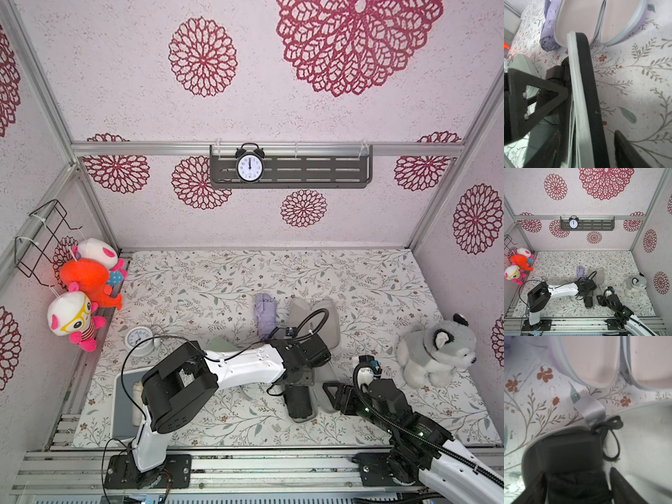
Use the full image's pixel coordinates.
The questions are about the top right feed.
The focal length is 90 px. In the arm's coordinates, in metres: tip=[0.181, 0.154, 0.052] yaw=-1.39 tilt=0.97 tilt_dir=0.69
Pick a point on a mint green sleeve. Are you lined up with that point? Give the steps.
Mint green sleeve: pixel (521, 63)
Where the gripper would land, going straight down: (607, 131)
Offset right in the picture ≈ -0.241 m
Offset up in the picture ≈ 0.159 m
Picture right, in the arm's axes = (cos(yaw), sin(yaw)) = (cos(-1.39), sin(-1.39)) = (0.180, -0.984)
Picture up, in the arm's axes = (-sin(yaw), cos(yaw)) = (0.984, 0.180)
Move = offset right * picture right + offset up * picture up = -0.241 * (0.180, -0.984) + 0.159 * (0.984, 0.180) = (0.113, 0.266) m
Target = tip + move = (0.181, 0.154) + (0.113, 0.266) = (0.294, 0.420) m
Length of the move = sqrt(0.113^2 + 0.266^2) = 0.289 m
Lined up (within 0.02 m)? 0.289 >= 0.02, so no
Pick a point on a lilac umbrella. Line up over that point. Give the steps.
Lilac umbrella: pixel (549, 33)
Where the gripper would land, going straight down: (607, 131)
Offset right in the picture ≈ -0.118 m
Offset up in the picture ≈ 0.195 m
Picture right, in the arm's axes = (cos(yaw), sin(yaw)) = (cos(-1.39), sin(-1.39)) = (0.180, -0.984)
Picture up, in the arm's axes = (-sin(yaw), cos(yaw)) = (0.984, 0.180)
Move = offset right * picture right + offset up * picture up = -0.118 * (0.180, -0.984) + 0.195 * (0.984, 0.180) = (0.171, 0.151) m
Target = tip + move = (0.181, 0.154) + (0.171, 0.151) = (0.352, 0.305) m
Length of the move = sqrt(0.171^2 + 0.151^2) = 0.228 m
Lined up before the move (within 0.02 m)? 0.228 >= 0.02, so no
